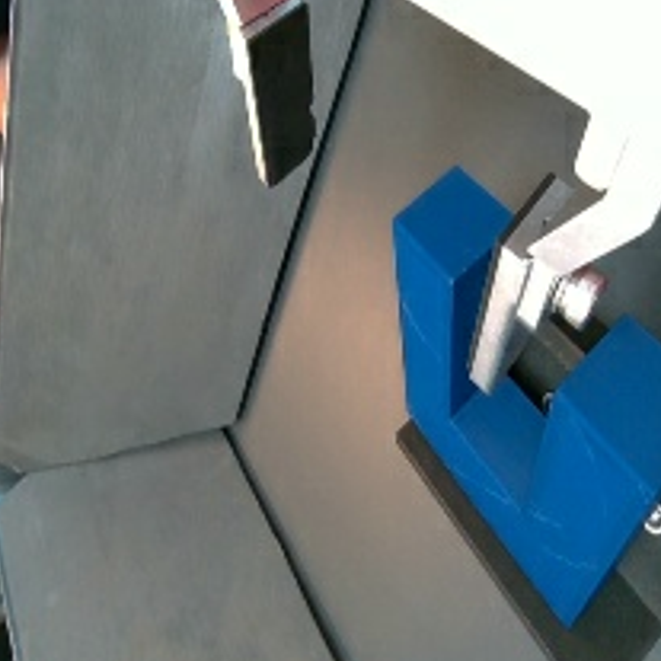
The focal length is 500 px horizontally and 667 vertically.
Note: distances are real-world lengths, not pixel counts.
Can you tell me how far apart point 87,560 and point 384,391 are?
0.905 ft

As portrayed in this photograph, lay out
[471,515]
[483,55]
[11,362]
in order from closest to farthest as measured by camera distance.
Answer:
[471,515], [483,55], [11,362]

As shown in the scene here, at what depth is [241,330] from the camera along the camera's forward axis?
0.380 meters

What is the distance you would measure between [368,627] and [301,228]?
205 mm

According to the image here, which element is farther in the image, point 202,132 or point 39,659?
point 39,659

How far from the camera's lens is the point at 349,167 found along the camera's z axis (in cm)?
31.7

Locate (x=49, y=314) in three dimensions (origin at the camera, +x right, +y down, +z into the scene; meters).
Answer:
(-0.221, -0.009, 0.400)

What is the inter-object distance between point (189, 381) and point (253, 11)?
0.990ft

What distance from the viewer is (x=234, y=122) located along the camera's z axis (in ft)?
1.082

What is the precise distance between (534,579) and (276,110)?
16.7cm

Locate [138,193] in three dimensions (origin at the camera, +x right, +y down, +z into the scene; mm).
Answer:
(-134, -72, 356)

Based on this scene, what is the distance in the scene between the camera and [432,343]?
0.186m

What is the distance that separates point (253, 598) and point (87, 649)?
0.428 ft

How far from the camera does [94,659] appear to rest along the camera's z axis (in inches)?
14.44

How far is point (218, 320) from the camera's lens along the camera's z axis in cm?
38.1

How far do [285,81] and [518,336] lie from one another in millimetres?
81

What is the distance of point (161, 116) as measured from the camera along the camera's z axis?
336 millimetres

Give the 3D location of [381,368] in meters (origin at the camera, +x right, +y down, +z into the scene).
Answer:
(0.031, 0.018, 0.302)

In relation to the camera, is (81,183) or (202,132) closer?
(202,132)

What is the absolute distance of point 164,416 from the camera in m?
0.417

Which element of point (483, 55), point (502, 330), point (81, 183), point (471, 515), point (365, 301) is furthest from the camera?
point (81, 183)

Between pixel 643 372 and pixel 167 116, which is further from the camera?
pixel 167 116

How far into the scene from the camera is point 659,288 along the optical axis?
192 millimetres
